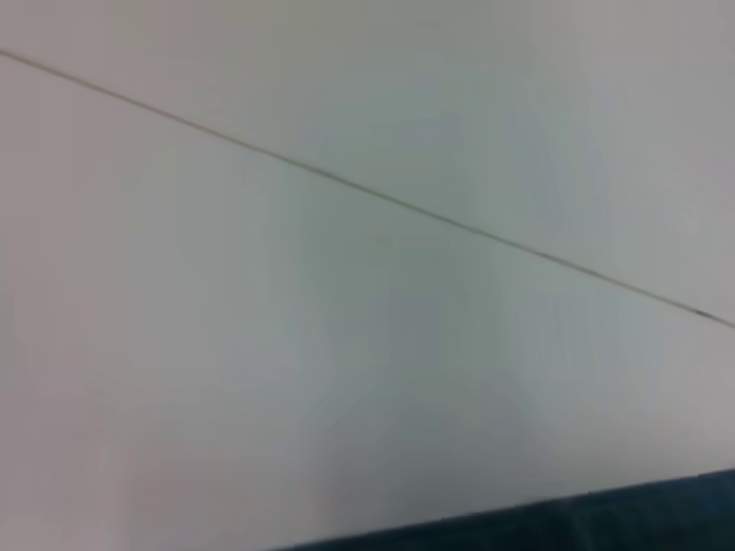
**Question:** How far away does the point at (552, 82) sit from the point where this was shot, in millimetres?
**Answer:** 488

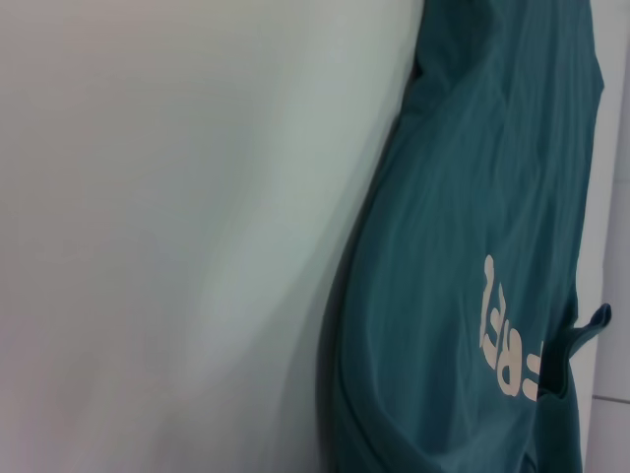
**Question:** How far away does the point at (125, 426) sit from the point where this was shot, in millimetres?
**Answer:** 135

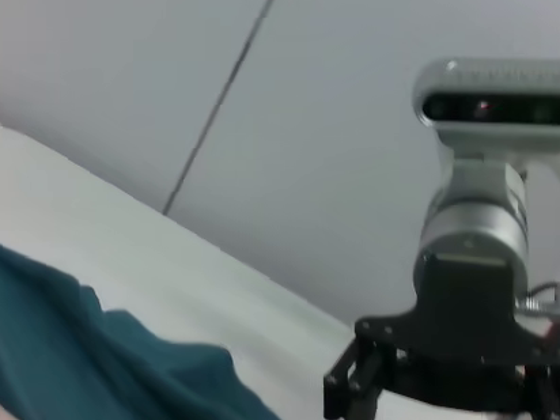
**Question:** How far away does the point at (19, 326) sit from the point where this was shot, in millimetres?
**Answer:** 481

